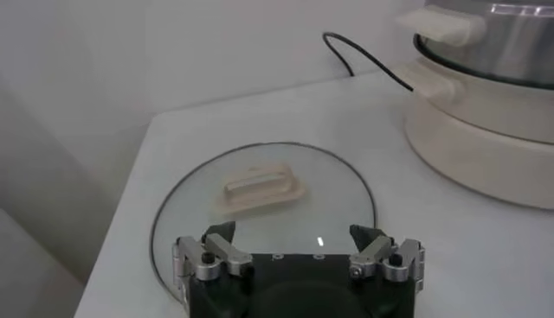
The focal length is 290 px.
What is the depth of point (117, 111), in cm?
60.2
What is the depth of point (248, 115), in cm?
55.9
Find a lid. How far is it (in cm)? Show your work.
Position in the image: (281, 187)
Edges: (150, 238), (364, 182)
Size in pixels = sqrt((364 - 150)^2 + (238 - 182)^2) = 221 px
Actual size: about 27.9 cm
Distance = focal length * actual size / size in pixels = 290 * 27.9 / 221 = 36.6 cm
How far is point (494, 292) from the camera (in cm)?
25.6
